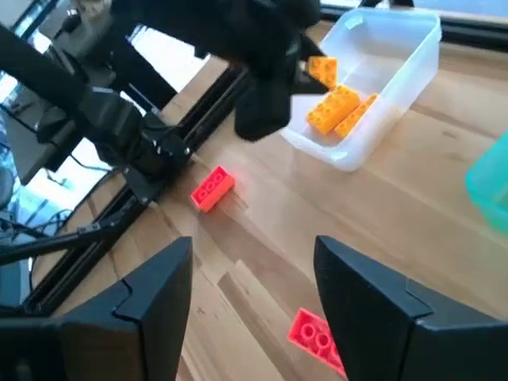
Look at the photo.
Looking down the gripper's axis, the fingertips are behind the red block located at [216, 184] by 37 centimetres.
Horizontally, the red block located at [216, 184] is offset from the gripper to the left.
The distance separating the orange block located at [322, 65] from the fingertips is 32 centimetres.
The gripper's remaining advance to be level with the small yellow studded brick located at [341, 102] is 35 centimetres.
The side-to-side move that centers the gripper on the small yellow studded brick located at [341, 102] is 14 centimetres to the right.
The up/down move of the end effector in its own frame that lines it up with the small yellow studded brick located at [341, 102] is 1 centimetre up.
